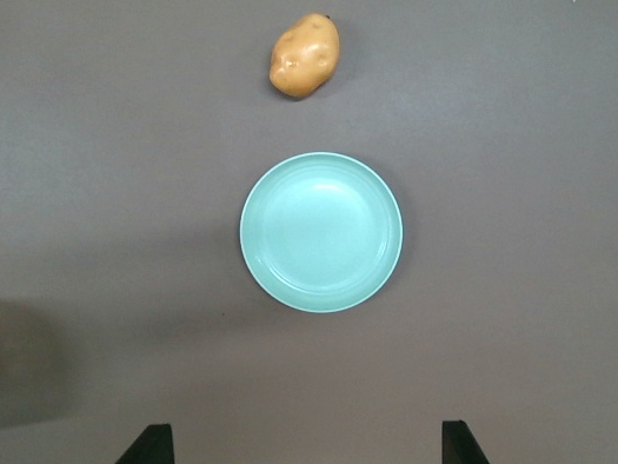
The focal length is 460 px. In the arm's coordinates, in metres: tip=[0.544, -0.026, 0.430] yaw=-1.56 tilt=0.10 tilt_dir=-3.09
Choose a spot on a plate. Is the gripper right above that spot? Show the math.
Plate: pixel (320, 231)
Spot straight below the gripper: (332, 227)
Offset right in the picture: about -0.015 m
Offset up in the picture: about -0.005 m
Picture right, in the arm's axes = (cos(yaw), sin(yaw)) = (cos(-1.56), sin(-1.56)) = (0.011, -1.000)
Picture up, in the arm's axes = (-sin(yaw), cos(yaw)) = (1.000, 0.011)
Move = offset right * picture right + offset up * picture up = -0.015 * (0.011, -1.000) + (-0.005) * (1.000, 0.011) = (-0.005, 0.015) m
Target = tip + move = (0.544, -0.026) + (-0.005, 0.015) = (0.539, -0.011) m
Length of the move = sqrt((-0.005)^2 + 0.015^2) = 0.016 m
Lined up (within 0.02 m)? 0.016 < 0.02, so yes
